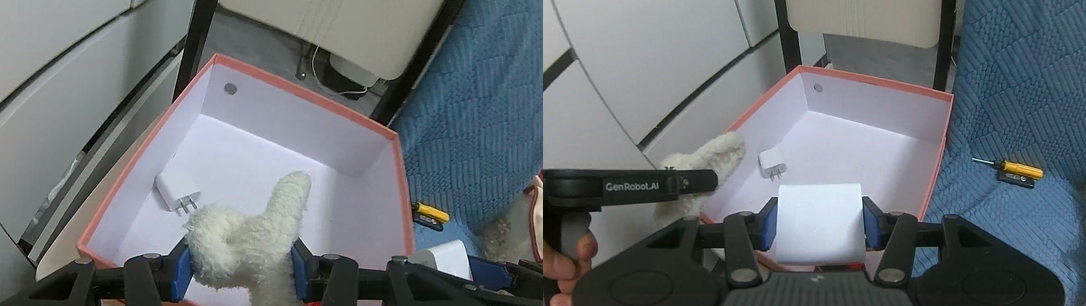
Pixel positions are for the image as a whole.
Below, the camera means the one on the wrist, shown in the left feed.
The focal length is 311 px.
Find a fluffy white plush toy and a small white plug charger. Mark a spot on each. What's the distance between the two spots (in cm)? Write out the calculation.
Fluffy white plush toy: pixel (255, 237), depth ≈ 13.8 cm
Small white plug charger: pixel (177, 190), depth ≈ 37.1 cm
Offset in the image plane ≈ 8.5 cm
Depth offset = 37.1 − 13.8 = 23.3 cm
Distance = √(offset in the image plane² + depth offset²) = √(8.5² + 23.3²) = 24.8 cm
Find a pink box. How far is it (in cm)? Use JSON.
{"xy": [400, 176], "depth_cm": 38.9}
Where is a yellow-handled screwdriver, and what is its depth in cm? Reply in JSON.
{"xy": [431, 214], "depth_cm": 51.8}
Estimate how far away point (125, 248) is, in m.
0.332
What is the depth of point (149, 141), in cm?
30.1
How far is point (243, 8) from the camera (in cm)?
41.0
